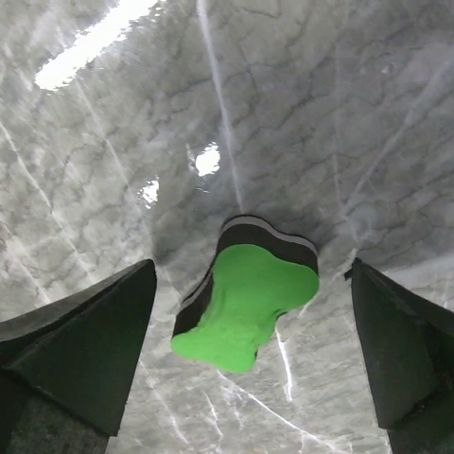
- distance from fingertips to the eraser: 16 mm.
